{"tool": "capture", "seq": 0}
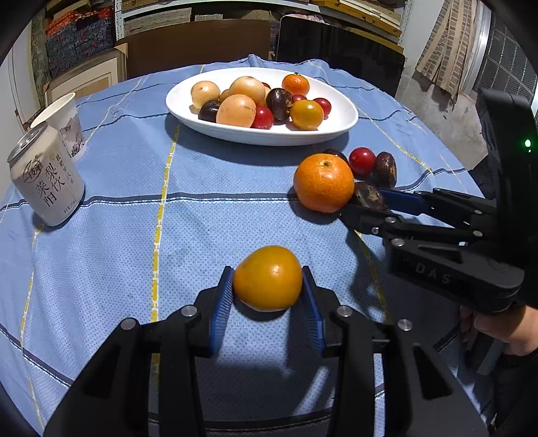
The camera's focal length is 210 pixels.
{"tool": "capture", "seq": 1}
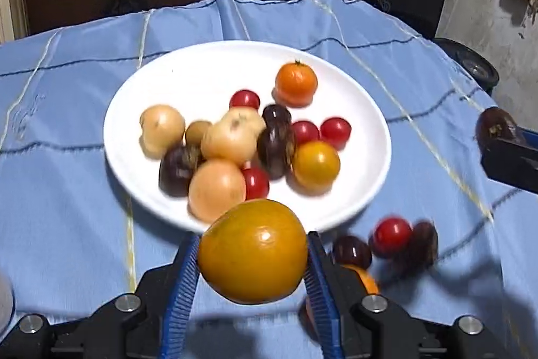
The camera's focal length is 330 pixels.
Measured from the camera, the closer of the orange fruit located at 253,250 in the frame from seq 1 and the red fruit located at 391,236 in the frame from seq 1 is the orange fruit.
